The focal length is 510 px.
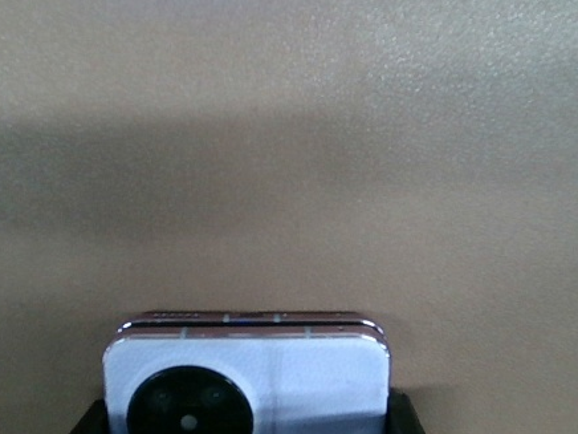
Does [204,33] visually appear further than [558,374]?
No

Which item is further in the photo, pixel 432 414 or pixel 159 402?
pixel 432 414

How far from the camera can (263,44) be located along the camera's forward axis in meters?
0.128

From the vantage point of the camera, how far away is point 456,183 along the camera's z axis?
5.34 inches

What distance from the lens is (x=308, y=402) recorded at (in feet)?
0.432

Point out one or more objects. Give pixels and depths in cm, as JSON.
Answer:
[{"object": "pale lavender phone", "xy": [256, 414], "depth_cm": 13.2}]

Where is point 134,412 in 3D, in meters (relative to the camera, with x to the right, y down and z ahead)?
(-0.039, 0.050, 0.129)

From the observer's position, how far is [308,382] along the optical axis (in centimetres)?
13.1

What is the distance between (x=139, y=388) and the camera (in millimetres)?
129

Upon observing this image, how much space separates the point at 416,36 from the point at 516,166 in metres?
0.043

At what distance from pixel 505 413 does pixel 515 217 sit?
5.9 centimetres

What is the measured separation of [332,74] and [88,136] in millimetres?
64

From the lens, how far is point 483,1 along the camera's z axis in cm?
12.7

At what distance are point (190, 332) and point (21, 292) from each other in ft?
0.163

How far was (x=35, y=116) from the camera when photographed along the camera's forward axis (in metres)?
0.130

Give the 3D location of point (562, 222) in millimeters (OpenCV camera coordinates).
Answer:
(74, 1, 138)

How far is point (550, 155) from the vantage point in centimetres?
13.5
